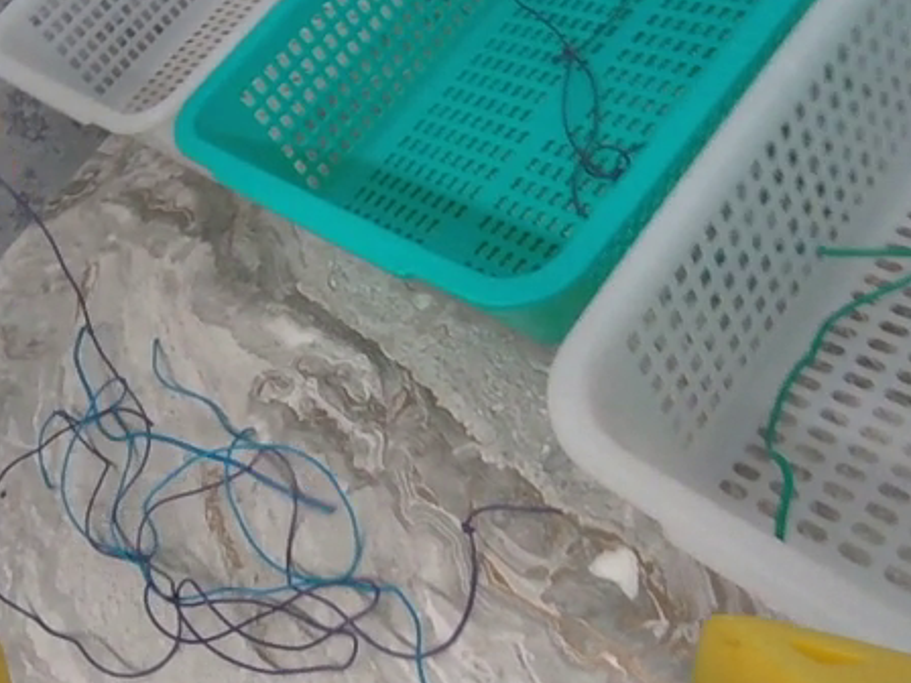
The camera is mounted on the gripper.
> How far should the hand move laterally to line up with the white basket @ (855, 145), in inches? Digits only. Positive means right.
8.5
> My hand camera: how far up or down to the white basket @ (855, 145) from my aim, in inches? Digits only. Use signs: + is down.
-0.5
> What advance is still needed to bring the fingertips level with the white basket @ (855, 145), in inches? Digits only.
10.4
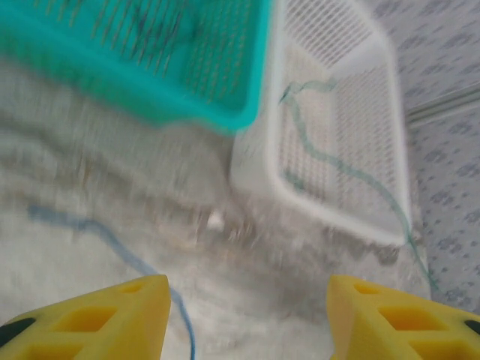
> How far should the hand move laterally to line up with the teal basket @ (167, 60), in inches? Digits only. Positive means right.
-3.3
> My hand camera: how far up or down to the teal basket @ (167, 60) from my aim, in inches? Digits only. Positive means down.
-2.1
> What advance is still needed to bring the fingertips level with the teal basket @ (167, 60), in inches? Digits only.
10.4
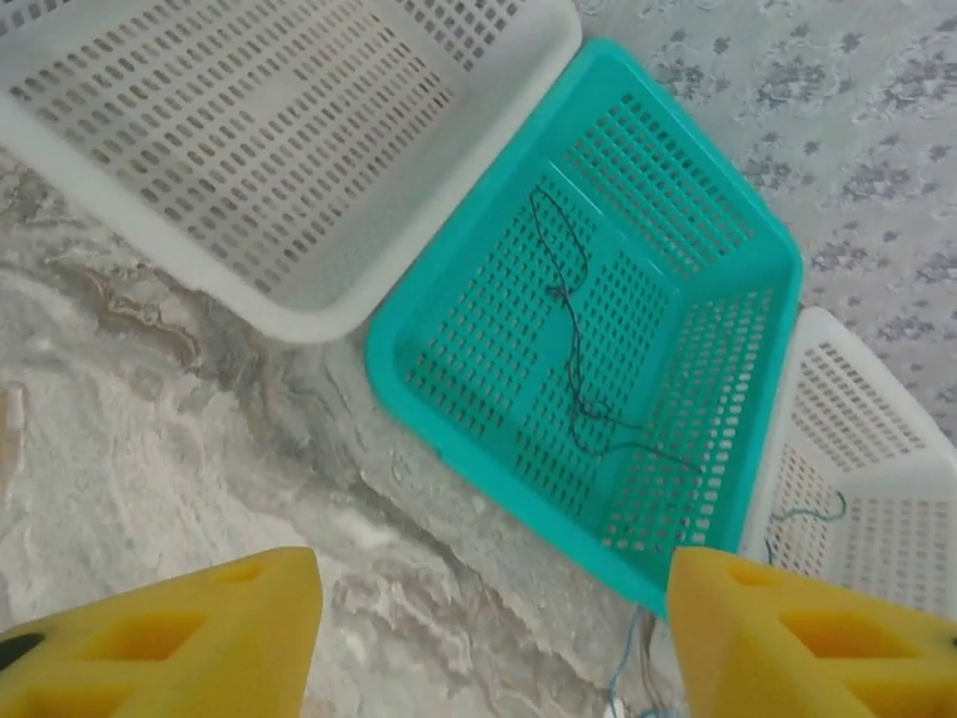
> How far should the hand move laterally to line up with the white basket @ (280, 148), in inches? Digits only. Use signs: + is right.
-5.6
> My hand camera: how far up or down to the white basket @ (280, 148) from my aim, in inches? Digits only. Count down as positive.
-1.2
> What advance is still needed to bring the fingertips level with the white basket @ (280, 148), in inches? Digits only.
13.5
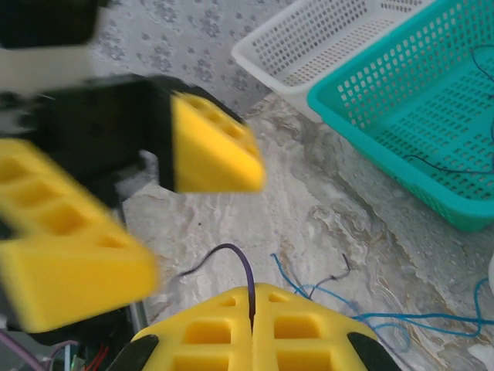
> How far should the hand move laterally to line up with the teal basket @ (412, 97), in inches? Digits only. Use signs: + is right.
9.4
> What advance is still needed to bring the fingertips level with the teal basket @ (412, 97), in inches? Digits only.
14.9
